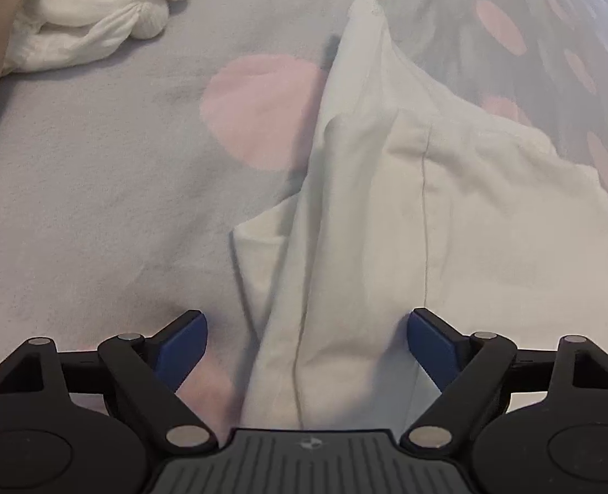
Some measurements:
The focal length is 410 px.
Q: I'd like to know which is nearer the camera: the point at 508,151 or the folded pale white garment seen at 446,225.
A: the folded pale white garment seen at 446,225
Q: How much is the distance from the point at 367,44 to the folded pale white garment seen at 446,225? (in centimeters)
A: 10.0 centimeters
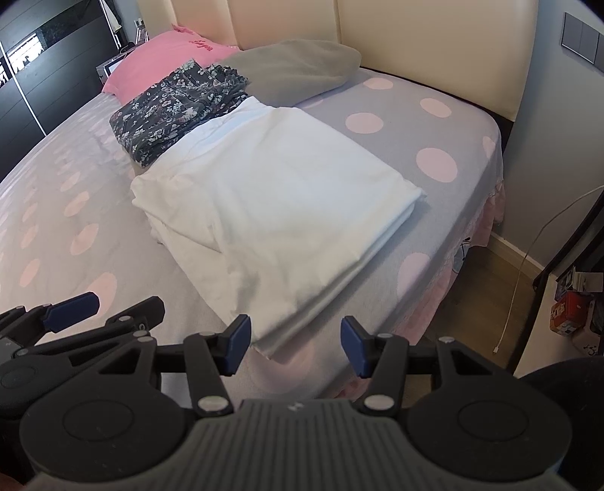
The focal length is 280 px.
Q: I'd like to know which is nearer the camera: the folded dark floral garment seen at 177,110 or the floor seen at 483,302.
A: the folded dark floral garment
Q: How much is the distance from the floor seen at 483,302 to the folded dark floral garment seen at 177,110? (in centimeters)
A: 93.9 centimeters
